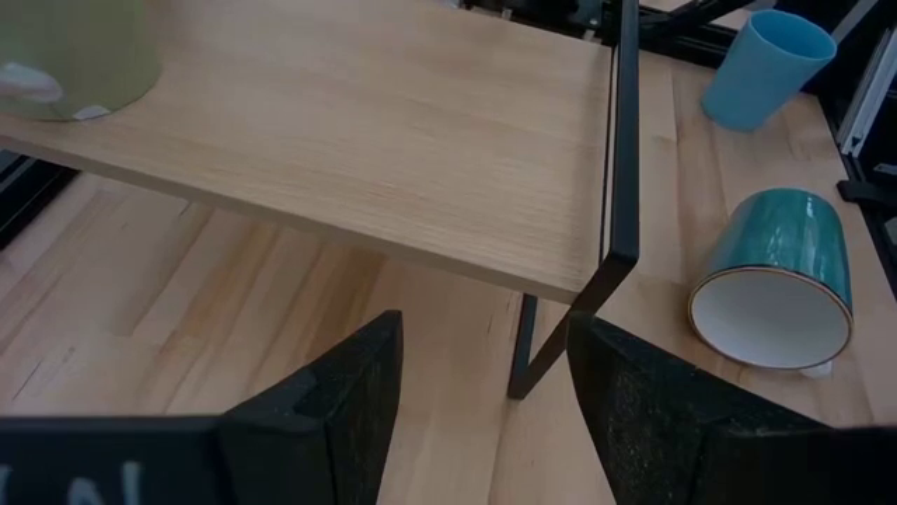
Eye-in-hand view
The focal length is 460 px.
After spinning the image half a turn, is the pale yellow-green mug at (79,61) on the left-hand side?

no

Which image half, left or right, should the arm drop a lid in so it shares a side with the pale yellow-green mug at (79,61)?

left

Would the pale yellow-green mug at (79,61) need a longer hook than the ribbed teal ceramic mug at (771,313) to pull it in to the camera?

no

